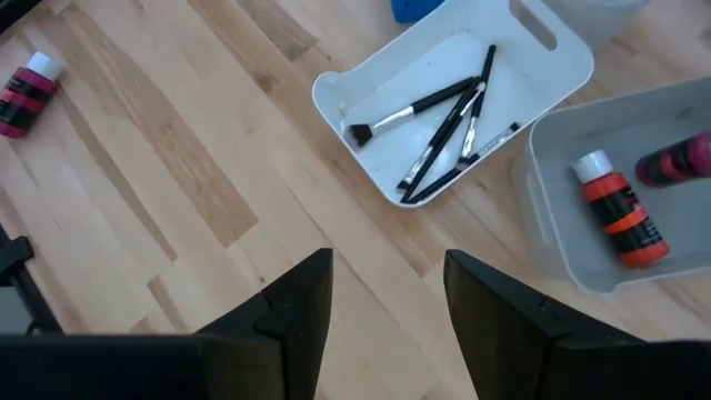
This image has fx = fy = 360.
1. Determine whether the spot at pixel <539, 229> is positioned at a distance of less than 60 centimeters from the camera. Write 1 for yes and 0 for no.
1
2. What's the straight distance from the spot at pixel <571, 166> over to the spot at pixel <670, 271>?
approximately 11.3 centimeters
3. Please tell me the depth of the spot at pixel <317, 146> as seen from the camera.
approximately 37.5 centimeters
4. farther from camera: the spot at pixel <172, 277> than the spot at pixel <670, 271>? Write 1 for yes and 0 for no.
1
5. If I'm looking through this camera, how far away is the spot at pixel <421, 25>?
approximately 32.8 centimeters
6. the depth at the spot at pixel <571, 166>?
approximately 33.4 centimeters
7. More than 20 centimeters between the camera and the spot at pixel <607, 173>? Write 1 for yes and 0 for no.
1
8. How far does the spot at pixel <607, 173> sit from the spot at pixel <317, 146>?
approximately 26.7 centimeters
